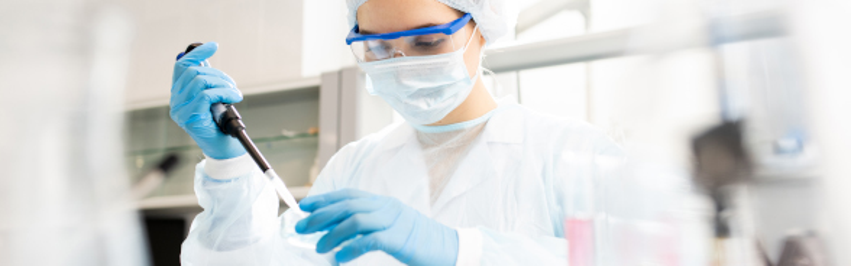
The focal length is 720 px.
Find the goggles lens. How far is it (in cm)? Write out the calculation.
Pixel: (410, 41)
Opposite edges: (352, 49), (468, 33)
Size in the image = sqrt((468 - 352)^2 + (49 - 33)^2) = 117 px
Actual size ≈ 13.9 cm
Distance from the camera = focal length * actual size / size in the image = 720 * 13.9 / 117 = 85.5 cm
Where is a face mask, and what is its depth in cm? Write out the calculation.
Pixel: (421, 84)
Opposite edges: (366, 86), (475, 80)
Size in the image = sqrt((475 - 366)^2 + (86 - 80)^2) = 109 px
Actual size ≈ 13.2 cm
Distance from the camera = focal length * actual size / size in the image = 720 * 13.2 / 109 = 87.2 cm
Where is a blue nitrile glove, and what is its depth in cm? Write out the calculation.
Pixel: (200, 100)
Opposite edges: (190, 52), (217, 158)
Size in the image = sqrt((217 - 190)^2 + (158 - 52)^2) = 109 px
Actual size ≈ 12.3 cm
Distance from the camera = focal length * actual size / size in the image = 720 * 12.3 / 109 = 81.2 cm
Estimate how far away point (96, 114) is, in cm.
108.5
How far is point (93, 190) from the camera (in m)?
1.042
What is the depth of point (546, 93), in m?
1.163
